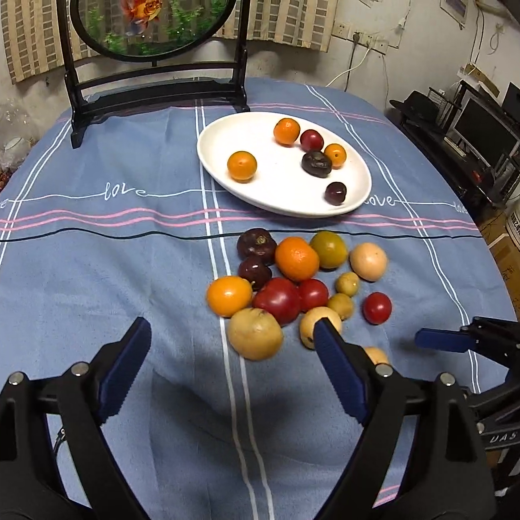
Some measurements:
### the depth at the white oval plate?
321 mm.

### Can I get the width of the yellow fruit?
39 mm.

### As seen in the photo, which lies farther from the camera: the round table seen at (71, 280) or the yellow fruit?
The round table.

